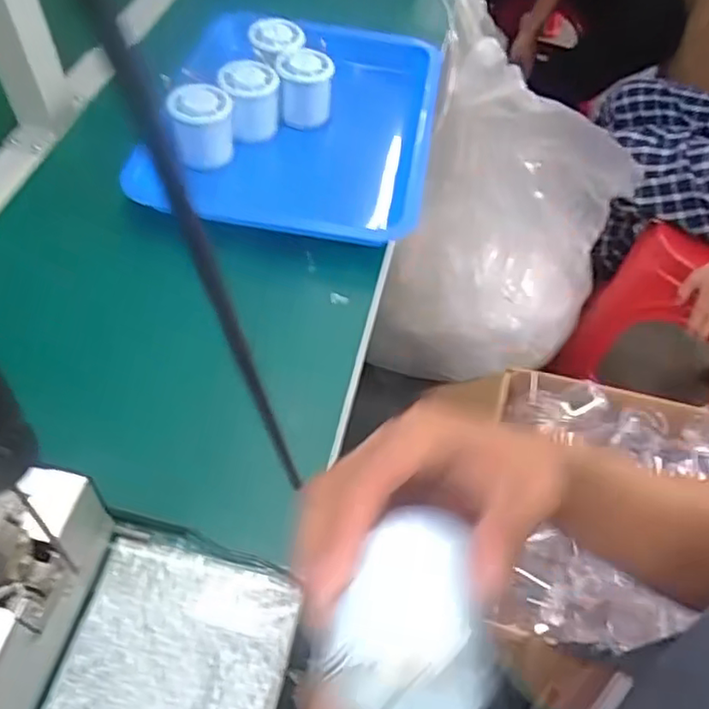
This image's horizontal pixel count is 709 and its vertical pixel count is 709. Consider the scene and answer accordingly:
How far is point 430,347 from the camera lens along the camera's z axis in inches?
43.13

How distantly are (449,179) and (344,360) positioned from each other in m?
0.45

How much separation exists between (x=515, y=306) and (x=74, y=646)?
30.94 inches

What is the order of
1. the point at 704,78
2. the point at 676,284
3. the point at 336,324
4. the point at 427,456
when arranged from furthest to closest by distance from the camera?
the point at 704,78 > the point at 676,284 > the point at 336,324 > the point at 427,456

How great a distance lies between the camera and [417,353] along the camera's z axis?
111.6cm

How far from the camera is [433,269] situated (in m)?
1.04

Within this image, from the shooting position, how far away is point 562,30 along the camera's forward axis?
6.098ft

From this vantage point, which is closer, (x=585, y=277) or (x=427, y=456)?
(x=427, y=456)

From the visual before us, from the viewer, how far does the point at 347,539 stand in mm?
247

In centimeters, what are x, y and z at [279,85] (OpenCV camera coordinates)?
(-7.1, -25.5, 60.3)

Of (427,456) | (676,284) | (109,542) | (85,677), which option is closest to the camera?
(427,456)

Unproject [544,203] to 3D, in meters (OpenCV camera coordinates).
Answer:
(0.287, -0.229, 0.963)

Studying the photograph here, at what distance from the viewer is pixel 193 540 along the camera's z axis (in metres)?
0.41

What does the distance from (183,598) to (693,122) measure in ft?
3.67

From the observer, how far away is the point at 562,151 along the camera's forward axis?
0.92 m

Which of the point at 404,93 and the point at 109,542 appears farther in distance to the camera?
the point at 404,93

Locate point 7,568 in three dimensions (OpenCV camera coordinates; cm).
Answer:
(-17.2, 10.6, 31.5)

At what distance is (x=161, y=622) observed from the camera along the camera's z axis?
379 mm

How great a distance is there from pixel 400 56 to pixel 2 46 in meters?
0.40

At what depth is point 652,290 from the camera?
3.323 feet

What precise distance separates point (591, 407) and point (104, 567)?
706mm

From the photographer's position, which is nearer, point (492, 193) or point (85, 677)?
point (85, 677)

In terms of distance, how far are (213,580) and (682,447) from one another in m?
0.75
